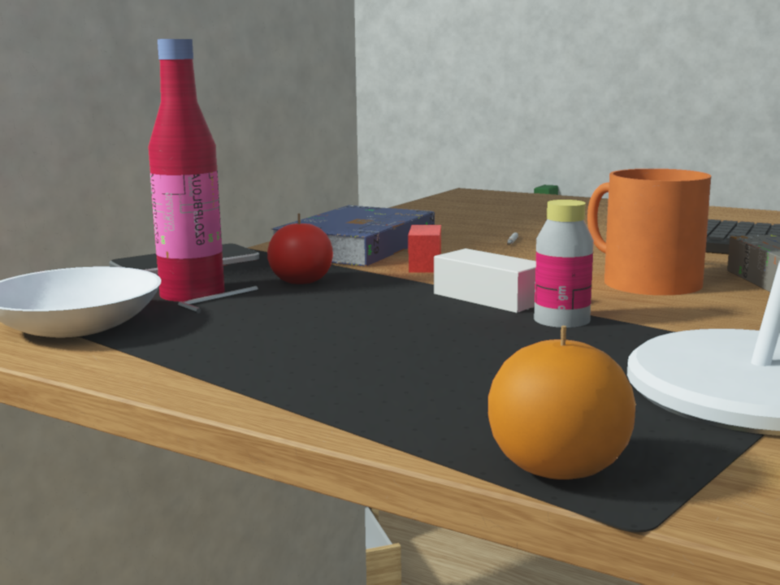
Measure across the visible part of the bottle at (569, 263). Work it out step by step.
Physical size ≈ 4.5 cm
Opposite edges: (535, 262), (592, 264)
Size in the image = sqrt((592 - 535)^2 + (264 - 262)^2) = 57 px
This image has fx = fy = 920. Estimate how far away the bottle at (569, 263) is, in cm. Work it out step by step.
Depth = focal length * physical size / size in the image = 920 * 4.5 / 57 = 72.6 cm
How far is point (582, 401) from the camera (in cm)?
44.7
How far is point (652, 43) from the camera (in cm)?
282.9
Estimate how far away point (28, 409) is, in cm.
66.0
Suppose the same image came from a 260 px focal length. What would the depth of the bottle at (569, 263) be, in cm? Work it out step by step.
Depth = focal length * physical size / size in the image = 260 * 4.5 / 57 = 20.5 cm
